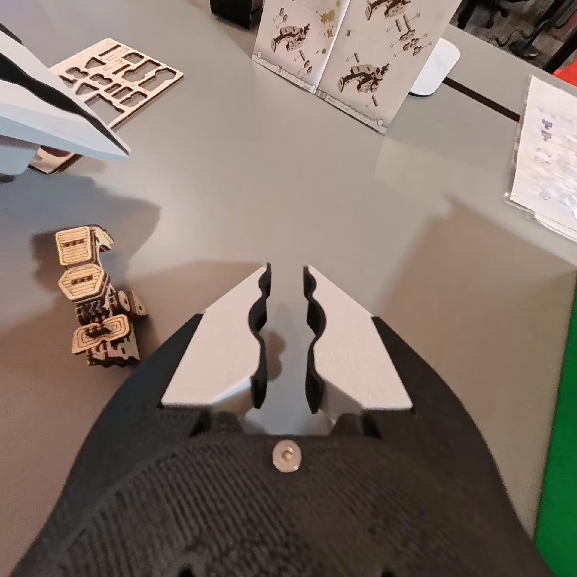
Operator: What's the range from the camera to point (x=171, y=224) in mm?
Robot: From the viewpoint of this photo, point (x=171, y=224) is 181 mm away.
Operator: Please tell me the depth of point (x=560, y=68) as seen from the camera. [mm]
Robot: The distance between the lens and point (x=560, y=68) is 2099 mm.
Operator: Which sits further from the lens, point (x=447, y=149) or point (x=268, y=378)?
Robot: Comparing how far point (x=268, y=378) and point (x=447, y=149) are from the camera, the farther is point (x=447, y=149).
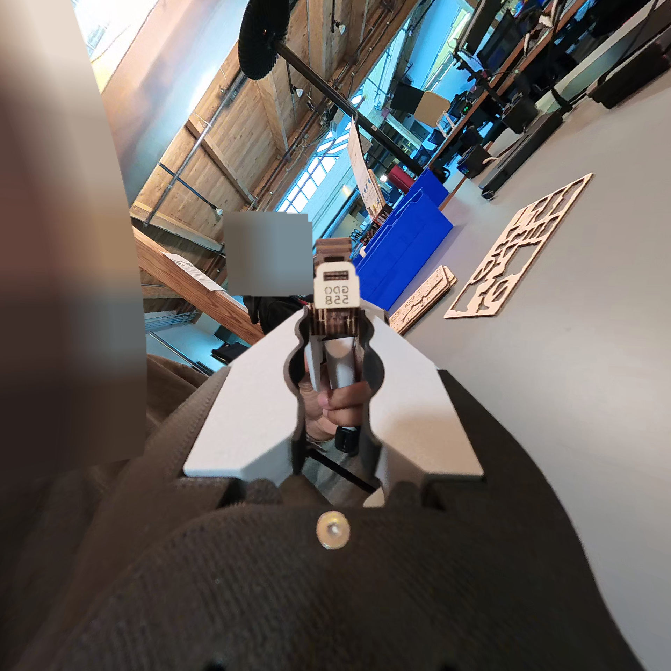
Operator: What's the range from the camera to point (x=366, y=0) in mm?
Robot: From the viewpoint of this photo, point (x=366, y=0) is 4475 mm away.
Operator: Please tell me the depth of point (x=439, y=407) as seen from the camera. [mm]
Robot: The distance between the lens and point (x=439, y=407) is 79 mm.
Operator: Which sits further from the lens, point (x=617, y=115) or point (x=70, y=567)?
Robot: Comparing how far point (x=70, y=567) and point (x=617, y=115) are from the camera, the farther is point (x=617, y=115).
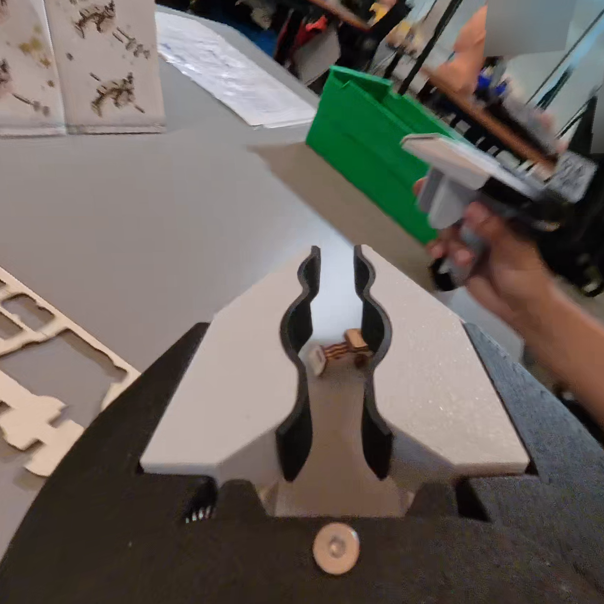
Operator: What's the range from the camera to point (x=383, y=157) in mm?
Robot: From the viewpoint of this photo, point (x=383, y=157) is 479 mm away.
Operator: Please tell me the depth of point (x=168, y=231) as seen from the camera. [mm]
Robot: The distance between the lens and point (x=168, y=231) is 294 mm.
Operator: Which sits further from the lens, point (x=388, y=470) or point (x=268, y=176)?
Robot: Comparing how far point (x=268, y=176) and point (x=388, y=470) are from the camera, the farther is point (x=268, y=176).
